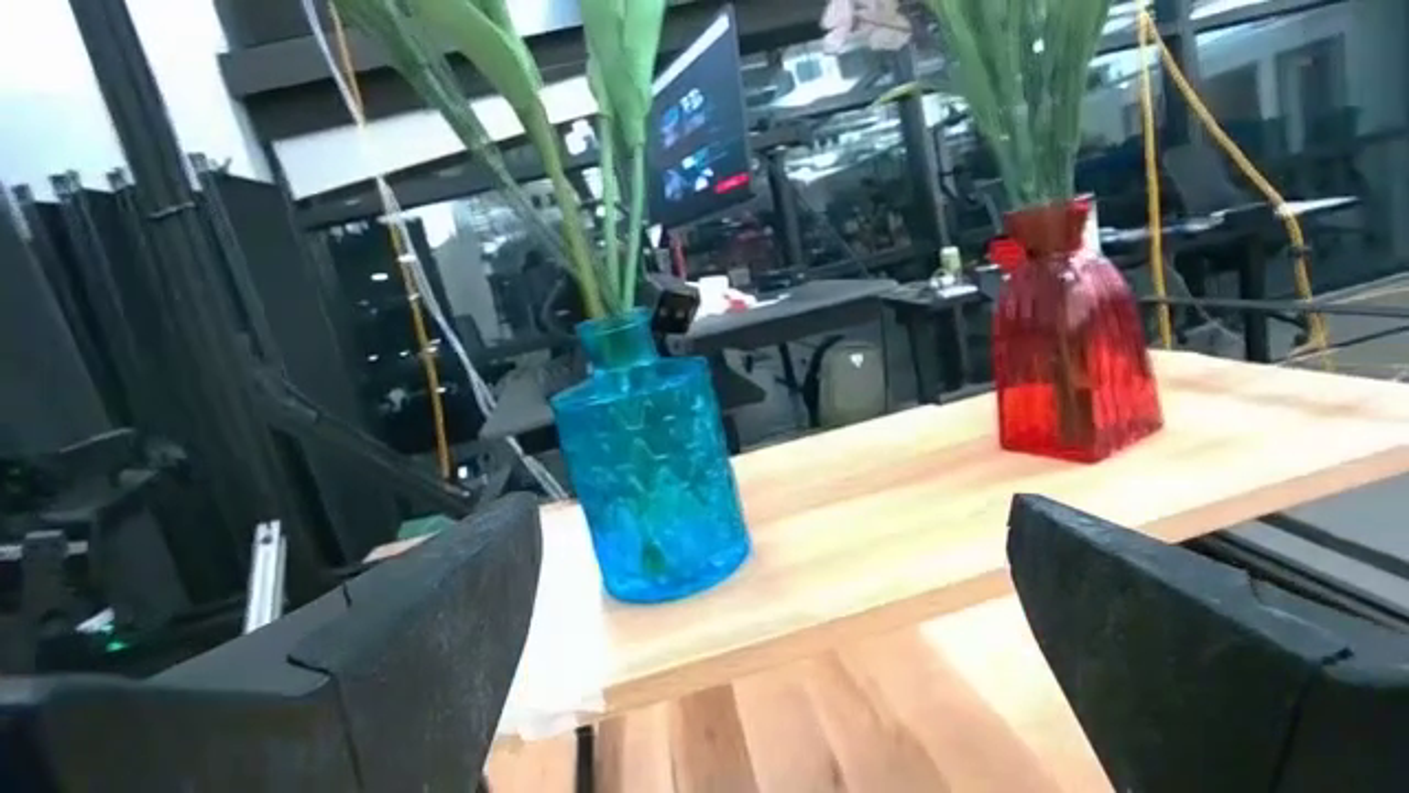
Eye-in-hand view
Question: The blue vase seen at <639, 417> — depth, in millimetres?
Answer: Estimated at 261 millimetres.

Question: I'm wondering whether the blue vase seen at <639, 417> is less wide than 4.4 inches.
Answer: yep

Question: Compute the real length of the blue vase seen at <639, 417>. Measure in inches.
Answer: About 4.3 inches, I think.

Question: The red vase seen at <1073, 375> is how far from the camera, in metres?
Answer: Around 0.301 metres.

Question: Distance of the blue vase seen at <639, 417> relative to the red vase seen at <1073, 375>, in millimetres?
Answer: Roughly 184 millimetres.

